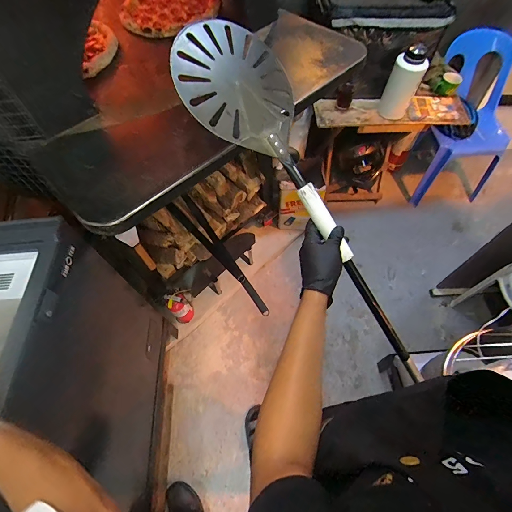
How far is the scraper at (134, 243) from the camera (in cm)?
108.4
